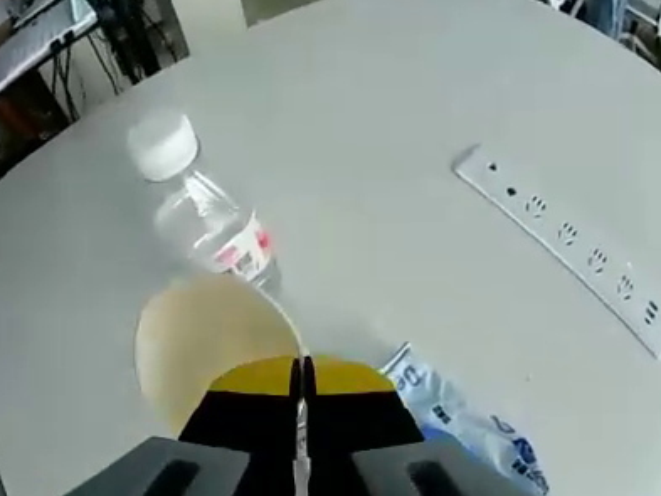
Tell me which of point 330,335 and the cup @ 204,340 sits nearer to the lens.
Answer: the cup @ 204,340
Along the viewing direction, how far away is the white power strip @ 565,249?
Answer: 278 millimetres
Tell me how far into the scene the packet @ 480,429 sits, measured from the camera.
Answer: 214 millimetres
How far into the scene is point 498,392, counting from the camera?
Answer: 228 millimetres
